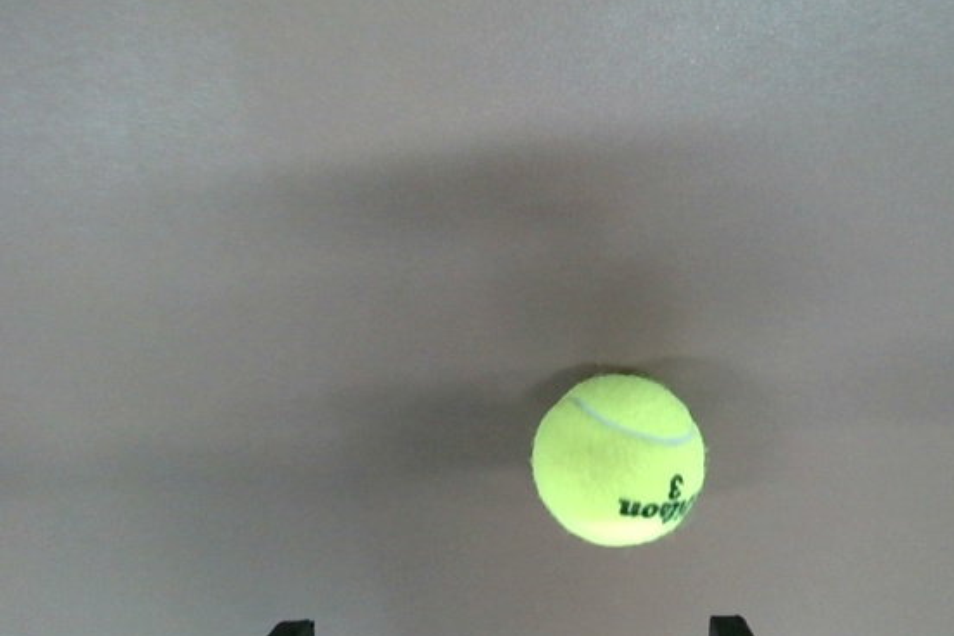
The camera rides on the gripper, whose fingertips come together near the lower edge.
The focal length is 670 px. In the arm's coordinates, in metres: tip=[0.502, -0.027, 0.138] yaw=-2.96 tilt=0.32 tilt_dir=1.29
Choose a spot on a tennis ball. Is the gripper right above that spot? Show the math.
Tennis ball: at (619, 453)
Going straight down, the gripper lands at: (562, 449)
Offset right in the picture ≈ 0.022 m
Offset up in the picture ≈ 0.002 m
Picture right, in the arm's axes = (cos(yaw), sin(yaw)) = (cos(-2.96), sin(-2.96)) = (-0.984, -0.181)
Picture up, in the arm's axes = (-sin(yaw), cos(yaw)) = (0.181, -0.984)
Move = offset right · picture right + offset up · picture up = 0.022 · (-0.984, -0.181) + 0.002 · (0.181, -0.984) = (-0.021, -0.006) m
Goal = tip + move = (0.502, -0.027) + (-0.021, -0.006) = (0.481, -0.033) m
Distance to move = √((-0.021)² + (-0.006)²) = 0.022 m
Lined up (within 0.02 m)? 0.022 ≥ 0.02, so no
